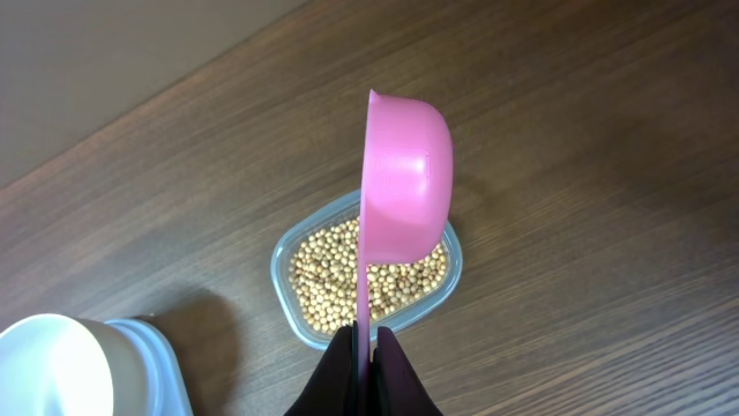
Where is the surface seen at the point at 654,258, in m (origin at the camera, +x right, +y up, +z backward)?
(0.262, -0.046, -0.336)

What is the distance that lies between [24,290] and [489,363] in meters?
0.57

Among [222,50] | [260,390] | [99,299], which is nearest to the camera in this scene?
[260,390]

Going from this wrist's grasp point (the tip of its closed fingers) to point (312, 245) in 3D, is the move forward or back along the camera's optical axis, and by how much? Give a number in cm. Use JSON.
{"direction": "forward", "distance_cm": 25.3}

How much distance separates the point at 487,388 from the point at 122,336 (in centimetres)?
35.6

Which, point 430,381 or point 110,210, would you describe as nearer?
point 430,381

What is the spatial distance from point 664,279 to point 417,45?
13.55 inches

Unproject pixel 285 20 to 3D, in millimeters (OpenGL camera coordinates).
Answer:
(-105, 245, -490)

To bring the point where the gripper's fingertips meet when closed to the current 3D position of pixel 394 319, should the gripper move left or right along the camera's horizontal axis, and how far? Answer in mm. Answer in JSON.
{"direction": "right", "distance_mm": 24}

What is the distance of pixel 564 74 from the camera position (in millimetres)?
393

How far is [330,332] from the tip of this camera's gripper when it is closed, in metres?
0.25

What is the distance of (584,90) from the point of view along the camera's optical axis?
0.38 meters

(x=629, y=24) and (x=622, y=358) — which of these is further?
(x=629, y=24)

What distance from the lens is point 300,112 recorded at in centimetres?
45.2

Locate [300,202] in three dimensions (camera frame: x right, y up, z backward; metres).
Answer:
(-0.074, 0.005, -0.425)

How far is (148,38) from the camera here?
1.434 ft

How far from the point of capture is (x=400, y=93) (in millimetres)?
430

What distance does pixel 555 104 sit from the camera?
1.270ft

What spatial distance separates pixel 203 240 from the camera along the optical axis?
44.0cm

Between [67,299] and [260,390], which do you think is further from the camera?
[67,299]

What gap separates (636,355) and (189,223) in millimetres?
478

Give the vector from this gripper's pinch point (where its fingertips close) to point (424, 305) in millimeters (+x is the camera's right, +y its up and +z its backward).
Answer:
(48, -46, -211)

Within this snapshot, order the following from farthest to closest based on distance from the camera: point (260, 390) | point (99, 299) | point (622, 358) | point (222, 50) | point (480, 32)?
point (222, 50) > point (99, 299) > point (480, 32) > point (260, 390) > point (622, 358)

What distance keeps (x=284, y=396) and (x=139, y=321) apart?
186 millimetres

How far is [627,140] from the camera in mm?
364

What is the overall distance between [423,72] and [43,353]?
0.50 meters

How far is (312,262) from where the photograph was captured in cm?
34.1
